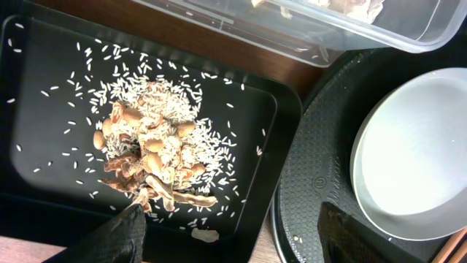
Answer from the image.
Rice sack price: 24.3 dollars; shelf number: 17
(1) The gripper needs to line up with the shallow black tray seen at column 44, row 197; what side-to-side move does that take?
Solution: Left by 18.7 cm.
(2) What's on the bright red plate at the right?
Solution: The plate at the right is white, not red, and it looks empty.
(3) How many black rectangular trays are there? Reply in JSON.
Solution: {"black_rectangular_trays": 1}
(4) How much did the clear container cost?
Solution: The photo can't show what the clear container cost.
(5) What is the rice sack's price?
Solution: 24.3 dollars
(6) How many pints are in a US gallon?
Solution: 8 pints
